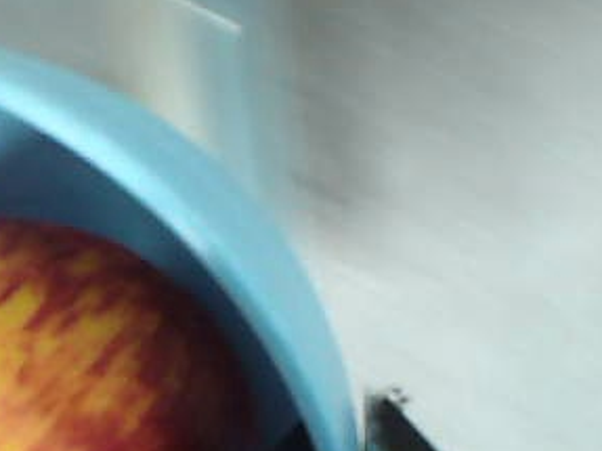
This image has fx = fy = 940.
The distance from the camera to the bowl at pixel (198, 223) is 10 cm.
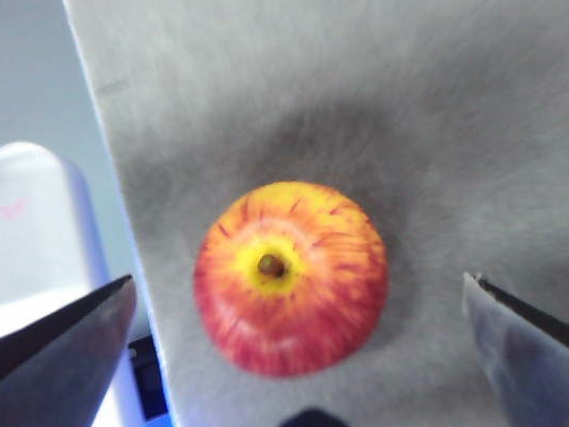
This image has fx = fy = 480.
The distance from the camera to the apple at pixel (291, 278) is 15 cm.
